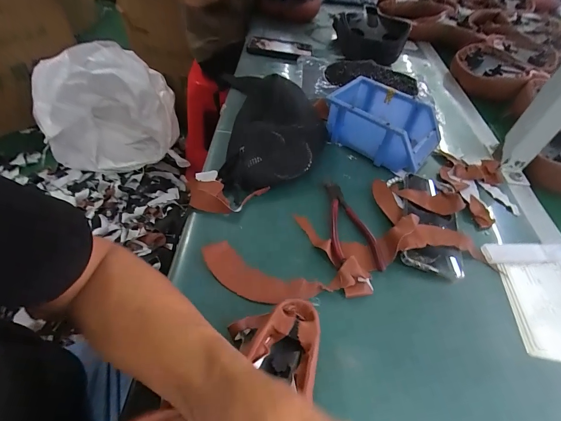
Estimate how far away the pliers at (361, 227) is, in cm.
40.6
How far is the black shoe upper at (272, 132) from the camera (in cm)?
49.2
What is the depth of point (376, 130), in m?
0.49
